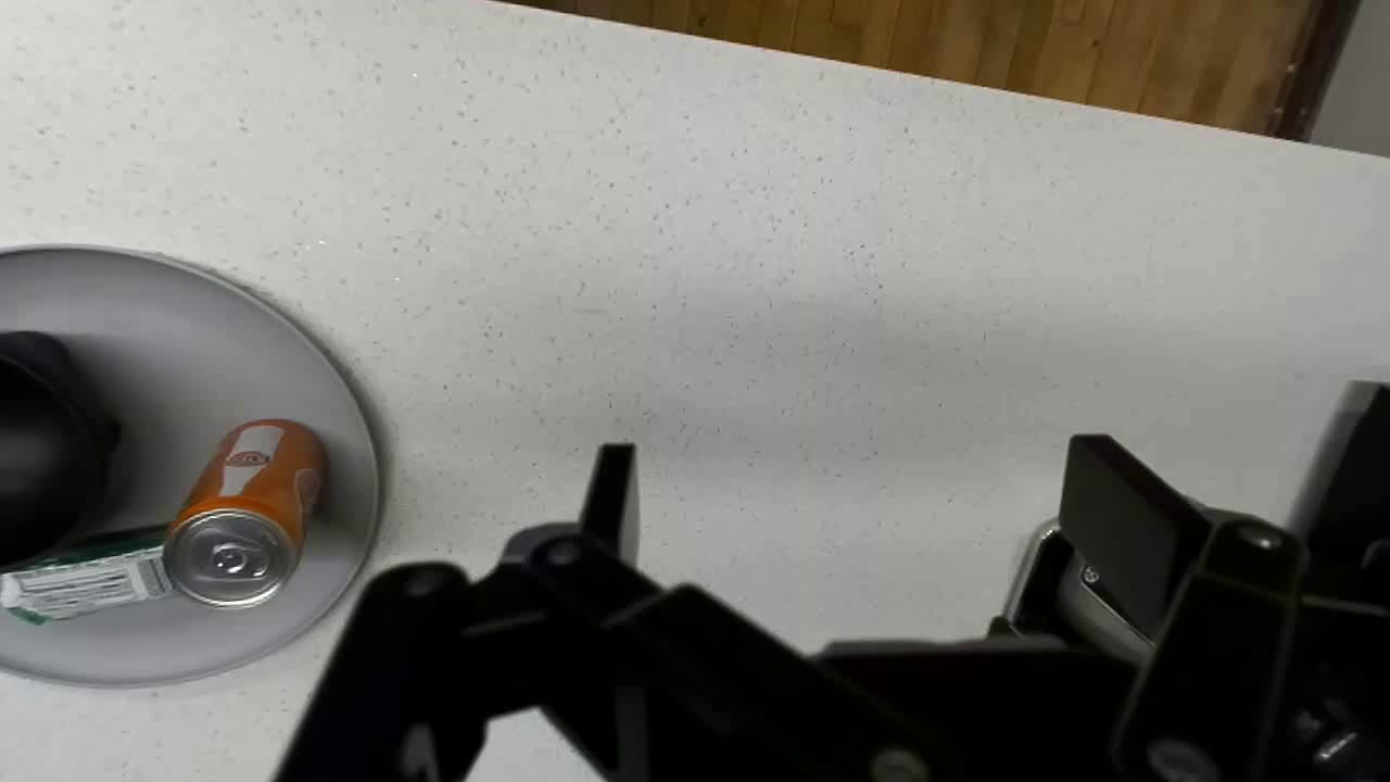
the can @ (234, 546) - width: 6 cm
the can @ (234, 546) depth value: 37 cm
the can @ (234, 546) longest visible dimension: 11 cm
